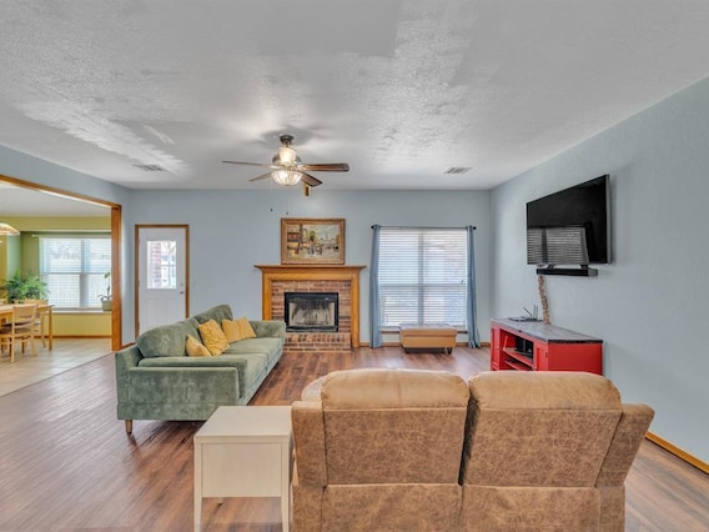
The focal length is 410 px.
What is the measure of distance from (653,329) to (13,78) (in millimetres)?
4917

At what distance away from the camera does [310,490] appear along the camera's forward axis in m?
1.79

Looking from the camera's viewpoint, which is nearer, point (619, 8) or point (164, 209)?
point (619, 8)

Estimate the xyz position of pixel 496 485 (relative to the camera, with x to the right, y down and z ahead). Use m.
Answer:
(0.62, 0.96, 1.80)

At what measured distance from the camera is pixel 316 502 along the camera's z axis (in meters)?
1.78

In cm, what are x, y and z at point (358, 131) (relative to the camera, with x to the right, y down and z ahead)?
(4, -124, 377)

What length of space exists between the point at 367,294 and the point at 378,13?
5184 mm

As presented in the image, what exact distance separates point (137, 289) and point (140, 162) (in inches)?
107

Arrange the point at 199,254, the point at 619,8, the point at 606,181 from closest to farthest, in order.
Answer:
1. the point at 619,8
2. the point at 606,181
3. the point at 199,254

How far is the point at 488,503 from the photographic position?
5.92ft

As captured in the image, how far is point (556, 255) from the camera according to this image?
4.48 m

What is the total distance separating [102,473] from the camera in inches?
106

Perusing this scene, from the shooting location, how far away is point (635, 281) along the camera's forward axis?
341 cm

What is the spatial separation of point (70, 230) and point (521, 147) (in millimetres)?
8263

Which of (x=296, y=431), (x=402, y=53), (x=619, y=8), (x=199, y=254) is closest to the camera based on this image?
(x=296, y=431)

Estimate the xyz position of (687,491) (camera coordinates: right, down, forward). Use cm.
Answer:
(204, 138, 254)

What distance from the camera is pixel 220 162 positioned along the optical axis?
16.3ft

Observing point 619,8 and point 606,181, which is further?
point 606,181

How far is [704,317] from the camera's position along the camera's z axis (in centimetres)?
277

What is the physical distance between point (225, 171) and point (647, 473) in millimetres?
5296

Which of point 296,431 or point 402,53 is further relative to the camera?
point 402,53

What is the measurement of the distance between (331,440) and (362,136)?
9.75 ft

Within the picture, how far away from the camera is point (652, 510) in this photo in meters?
2.34
